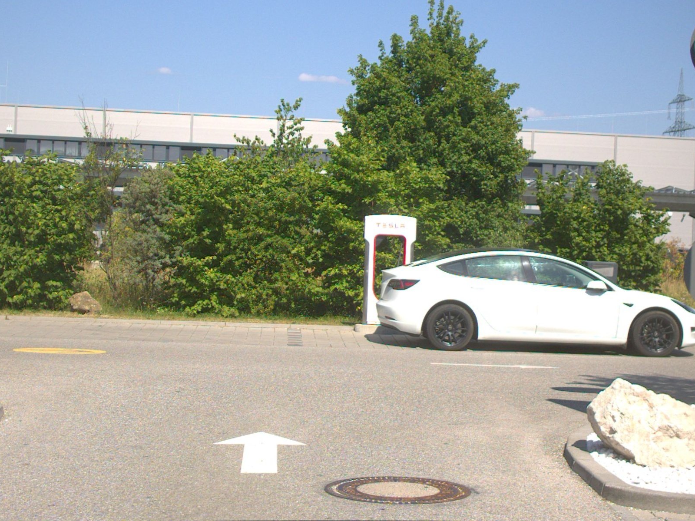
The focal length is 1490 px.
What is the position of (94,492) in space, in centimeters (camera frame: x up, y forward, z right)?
(-124, 796, -136)

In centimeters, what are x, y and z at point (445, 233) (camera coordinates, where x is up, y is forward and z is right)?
(45, 2562, 169)

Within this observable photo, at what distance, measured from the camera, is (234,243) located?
984 inches

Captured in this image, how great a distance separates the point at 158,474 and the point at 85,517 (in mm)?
1169

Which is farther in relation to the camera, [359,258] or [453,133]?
[453,133]

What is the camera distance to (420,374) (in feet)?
49.6

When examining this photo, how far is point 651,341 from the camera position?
20645mm

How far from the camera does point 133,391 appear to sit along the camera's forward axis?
39.6 ft

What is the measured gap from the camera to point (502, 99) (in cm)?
2803

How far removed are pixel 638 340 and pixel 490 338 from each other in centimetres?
207

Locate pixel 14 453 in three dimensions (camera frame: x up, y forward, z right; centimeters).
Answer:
(-117, 905, -203)

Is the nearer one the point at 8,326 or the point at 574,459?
the point at 574,459

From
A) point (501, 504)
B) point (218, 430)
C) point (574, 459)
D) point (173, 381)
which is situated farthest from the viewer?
point (173, 381)

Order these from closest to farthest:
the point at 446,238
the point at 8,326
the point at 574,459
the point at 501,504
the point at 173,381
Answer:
the point at 501,504 → the point at 574,459 → the point at 173,381 → the point at 8,326 → the point at 446,238

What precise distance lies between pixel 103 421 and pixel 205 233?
48.1 feet

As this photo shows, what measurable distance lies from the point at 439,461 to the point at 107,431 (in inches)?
90.5

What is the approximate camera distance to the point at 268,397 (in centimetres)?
1210

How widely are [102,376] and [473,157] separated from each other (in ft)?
50.3

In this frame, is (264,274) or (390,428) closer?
(390,428)

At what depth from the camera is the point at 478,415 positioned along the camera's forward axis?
11314 mm

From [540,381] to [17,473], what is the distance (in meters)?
7.37

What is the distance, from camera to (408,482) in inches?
328

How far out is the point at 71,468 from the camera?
8.56m
